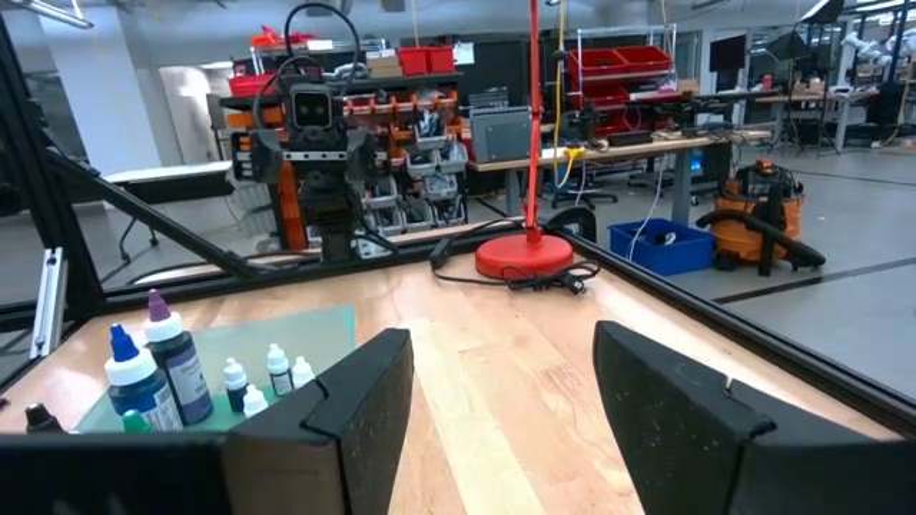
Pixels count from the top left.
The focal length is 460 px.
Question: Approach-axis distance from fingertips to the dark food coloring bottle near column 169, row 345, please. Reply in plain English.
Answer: Only counting the approach direction, the dark food coloring bottle near column 169, row 345 is forward of the fingertip plane by 22.0 centimeters.

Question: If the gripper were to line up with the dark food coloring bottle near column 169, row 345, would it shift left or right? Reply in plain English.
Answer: To line up with the dark food coloring bottle near column 169, row 345, the gripper must shift left.

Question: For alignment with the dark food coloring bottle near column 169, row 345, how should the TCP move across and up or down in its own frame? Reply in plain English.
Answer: Aligning the claw with the dark food coloring bottle near column 169, row 345 in the gripper's own frame takes 24.1 centimeters to the left and 13.5 centimeters down.

